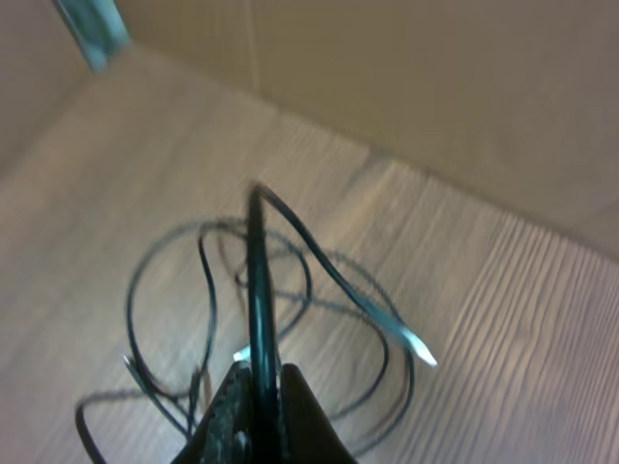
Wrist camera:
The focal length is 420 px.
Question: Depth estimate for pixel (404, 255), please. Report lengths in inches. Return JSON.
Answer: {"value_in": 17.8}

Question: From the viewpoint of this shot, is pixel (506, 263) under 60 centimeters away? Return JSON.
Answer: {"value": true}

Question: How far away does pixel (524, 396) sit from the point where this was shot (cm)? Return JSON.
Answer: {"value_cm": 40.3}

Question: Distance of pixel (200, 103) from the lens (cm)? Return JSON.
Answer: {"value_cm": 52.4}

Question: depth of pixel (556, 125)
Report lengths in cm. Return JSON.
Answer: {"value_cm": 36.0}

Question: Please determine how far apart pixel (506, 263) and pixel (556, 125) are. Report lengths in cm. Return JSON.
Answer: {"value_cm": 15.1}

